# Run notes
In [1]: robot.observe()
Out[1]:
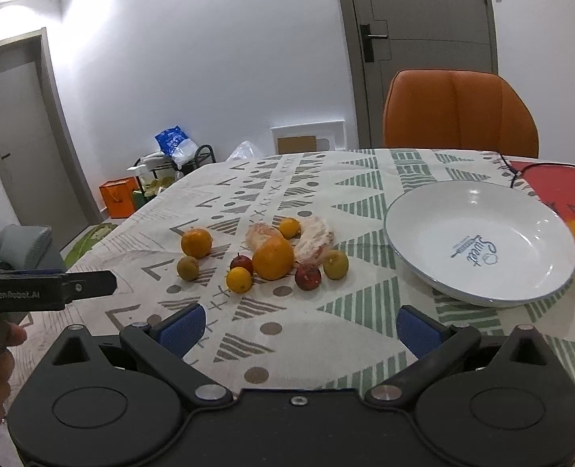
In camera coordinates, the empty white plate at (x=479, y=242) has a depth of 0.27 m.
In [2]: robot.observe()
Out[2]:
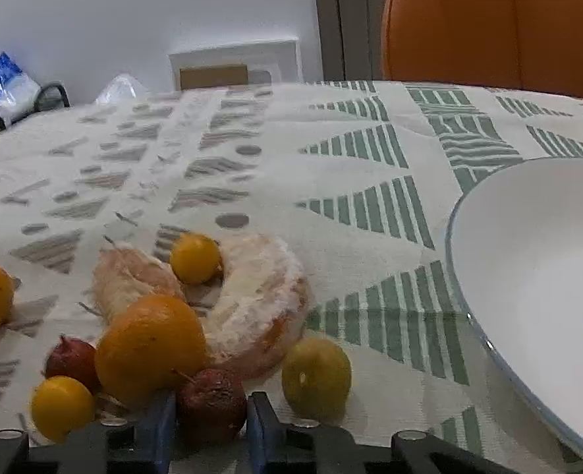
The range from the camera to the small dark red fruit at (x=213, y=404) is 0.13 m.
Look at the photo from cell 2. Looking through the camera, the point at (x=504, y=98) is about 0.43 m away.
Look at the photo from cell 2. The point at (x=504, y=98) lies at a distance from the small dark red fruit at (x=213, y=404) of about 0.42 m.
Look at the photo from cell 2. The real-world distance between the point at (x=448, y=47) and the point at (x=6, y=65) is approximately 1.72 m.
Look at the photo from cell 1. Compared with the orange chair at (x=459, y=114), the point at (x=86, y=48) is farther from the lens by 1.04 m.
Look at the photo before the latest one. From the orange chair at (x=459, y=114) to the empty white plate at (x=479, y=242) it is 0.62 m.
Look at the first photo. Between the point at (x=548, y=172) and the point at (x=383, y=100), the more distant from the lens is the point at (x=383, y=100).
